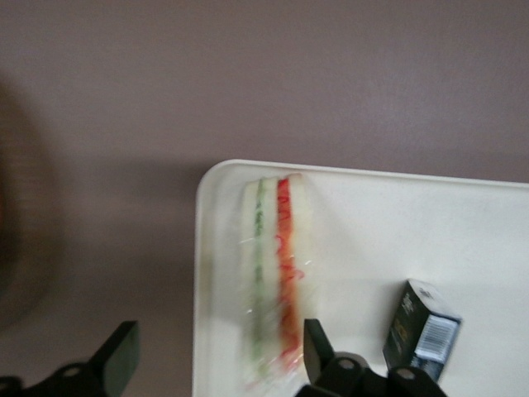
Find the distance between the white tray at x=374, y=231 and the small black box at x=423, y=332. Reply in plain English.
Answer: The vector from the white tray at x=374, y=231 to the small black box at x=423, y=332 has a length of 0.083 m.
